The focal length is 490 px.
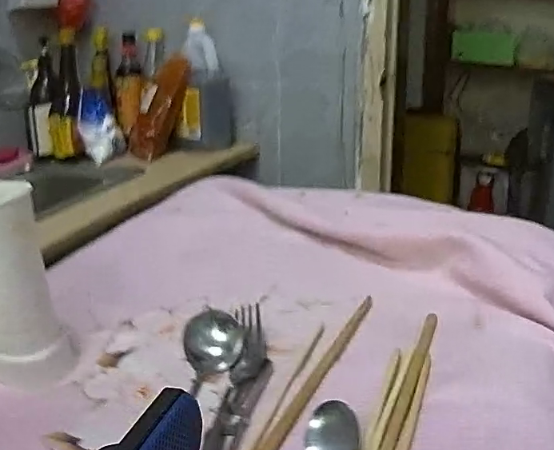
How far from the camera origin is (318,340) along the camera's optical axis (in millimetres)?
343

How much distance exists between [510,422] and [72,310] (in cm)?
35.4

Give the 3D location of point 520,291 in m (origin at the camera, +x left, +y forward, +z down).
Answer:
(-0.183, 0.338, 0.050)

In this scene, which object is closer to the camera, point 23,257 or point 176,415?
point 176,415

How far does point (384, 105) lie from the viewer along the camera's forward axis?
0.876 meters

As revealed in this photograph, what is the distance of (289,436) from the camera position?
0.257 m

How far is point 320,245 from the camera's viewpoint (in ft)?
1.574

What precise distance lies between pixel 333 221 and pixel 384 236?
62 mm

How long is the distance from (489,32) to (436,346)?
180.7 centimetres

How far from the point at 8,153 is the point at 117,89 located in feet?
0.930

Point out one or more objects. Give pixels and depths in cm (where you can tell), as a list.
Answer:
- steel sink (76, 183)
- utensils (292, 422): 26.5 cm

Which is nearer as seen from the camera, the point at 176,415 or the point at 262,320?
the point at 176,415

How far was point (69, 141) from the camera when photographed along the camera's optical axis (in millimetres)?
913

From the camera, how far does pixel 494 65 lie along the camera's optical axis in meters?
1.741

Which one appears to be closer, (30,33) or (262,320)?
(262,320)

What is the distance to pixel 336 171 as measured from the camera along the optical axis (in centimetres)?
93.2

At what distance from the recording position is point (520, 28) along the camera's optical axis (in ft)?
5.847

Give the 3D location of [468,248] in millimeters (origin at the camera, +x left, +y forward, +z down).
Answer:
(-159, 388, 20)
